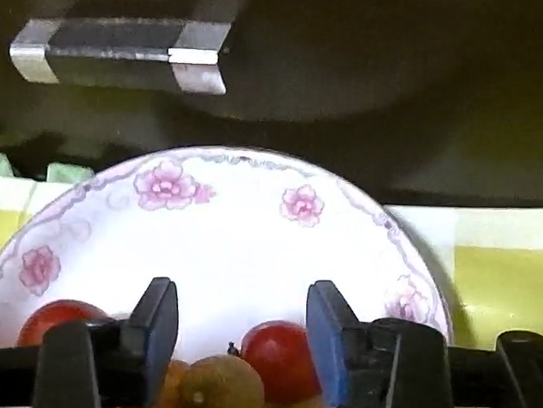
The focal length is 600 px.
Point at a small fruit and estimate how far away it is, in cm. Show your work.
Pixel: (219, 389)
Endpoints: (180, 393), (263, 393)
Span in pixels = 263 − 180 = 83 px
True span ≈ 2.6 cm
Distance = focal length × true span ÷ span in pixels = 600 × 2.6 ÷ 83 = 18.8 cm
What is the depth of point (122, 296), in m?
0.25
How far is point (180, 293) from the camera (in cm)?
24.6
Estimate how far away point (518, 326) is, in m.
0.21
